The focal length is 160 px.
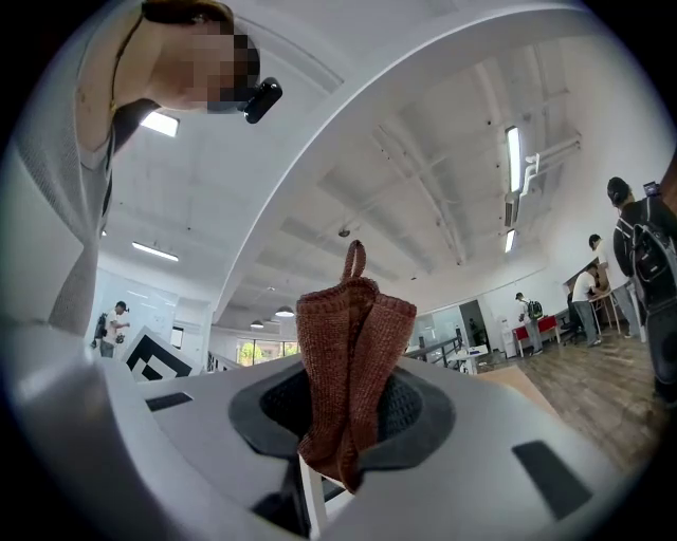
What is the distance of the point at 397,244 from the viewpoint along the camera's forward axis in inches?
162.74

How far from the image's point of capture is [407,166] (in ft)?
7.26

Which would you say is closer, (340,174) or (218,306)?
(340,174)

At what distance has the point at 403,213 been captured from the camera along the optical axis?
3.24 m

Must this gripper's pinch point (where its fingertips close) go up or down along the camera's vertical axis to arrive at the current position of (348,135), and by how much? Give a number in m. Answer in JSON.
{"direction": "up", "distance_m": 0.914}

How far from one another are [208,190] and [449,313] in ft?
28.14

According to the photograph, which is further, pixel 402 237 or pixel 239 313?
pixel 239 313

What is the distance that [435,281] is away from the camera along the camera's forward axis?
5.92 meters

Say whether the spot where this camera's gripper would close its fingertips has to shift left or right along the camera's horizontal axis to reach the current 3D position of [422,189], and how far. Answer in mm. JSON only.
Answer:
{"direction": "right", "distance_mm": 1472}

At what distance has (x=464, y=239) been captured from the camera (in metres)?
3.97

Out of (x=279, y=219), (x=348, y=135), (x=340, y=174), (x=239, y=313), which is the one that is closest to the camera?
(x=348, y=135)

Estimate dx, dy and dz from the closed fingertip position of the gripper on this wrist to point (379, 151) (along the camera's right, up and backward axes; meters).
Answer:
(0.572, 1.924, -1.964)

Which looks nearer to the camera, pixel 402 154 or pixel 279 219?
pixel 279 219

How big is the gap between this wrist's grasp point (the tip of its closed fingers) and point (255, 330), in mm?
8997

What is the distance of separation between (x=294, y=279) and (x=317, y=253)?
1.81 meters

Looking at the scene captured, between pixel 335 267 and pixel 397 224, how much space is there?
2506mm

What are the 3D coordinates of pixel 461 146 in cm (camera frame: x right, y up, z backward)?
(190.5, 203.4, -178.4)

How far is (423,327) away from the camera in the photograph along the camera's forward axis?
6428 mm

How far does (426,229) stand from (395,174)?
1.86m

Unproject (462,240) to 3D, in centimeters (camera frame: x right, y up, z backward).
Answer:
(354.8, 97.9, -401.6)

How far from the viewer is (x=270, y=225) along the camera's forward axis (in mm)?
1470

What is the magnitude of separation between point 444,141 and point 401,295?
19.749 feet

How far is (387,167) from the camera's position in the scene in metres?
2.32

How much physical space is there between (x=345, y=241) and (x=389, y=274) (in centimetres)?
270.6

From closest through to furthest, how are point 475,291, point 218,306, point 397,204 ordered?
point 397,204 → point 218,306 → point 475,291

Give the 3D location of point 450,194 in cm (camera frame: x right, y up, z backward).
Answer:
(216.9, 158.6, -267.4)

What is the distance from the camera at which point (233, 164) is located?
7.010ft
